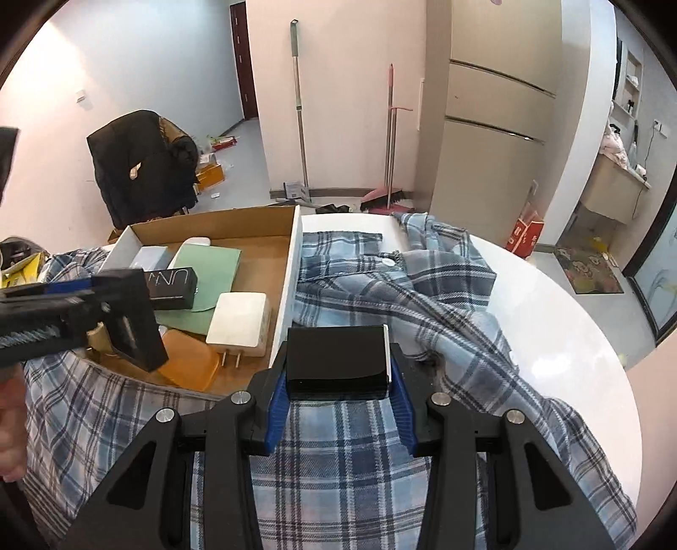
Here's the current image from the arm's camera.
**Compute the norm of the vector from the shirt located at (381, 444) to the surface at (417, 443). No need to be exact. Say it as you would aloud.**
Eleven centimetres

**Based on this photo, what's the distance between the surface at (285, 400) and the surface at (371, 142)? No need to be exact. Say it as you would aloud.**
One hundred fifty-four centimetres

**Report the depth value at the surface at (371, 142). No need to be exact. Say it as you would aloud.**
One hundred thirty-five centimetres

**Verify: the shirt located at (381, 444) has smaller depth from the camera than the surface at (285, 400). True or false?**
False

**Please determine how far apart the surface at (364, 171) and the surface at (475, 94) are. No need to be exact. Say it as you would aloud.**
Eighty-nine centimetres

